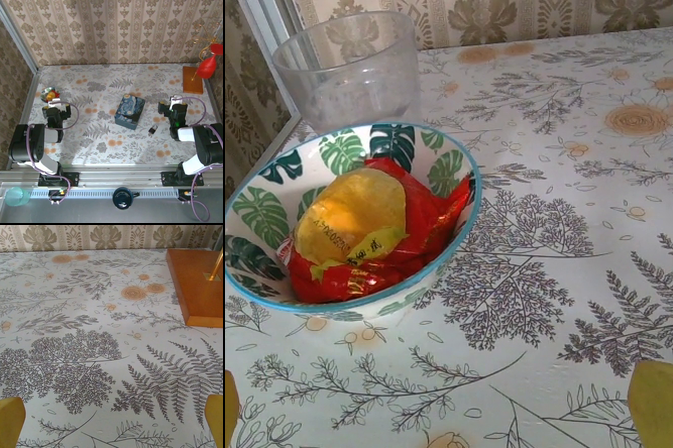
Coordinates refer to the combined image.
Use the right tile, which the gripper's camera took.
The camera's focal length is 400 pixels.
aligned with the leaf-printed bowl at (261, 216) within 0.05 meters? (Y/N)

N

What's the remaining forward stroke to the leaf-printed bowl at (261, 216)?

around 12.2 centimeters

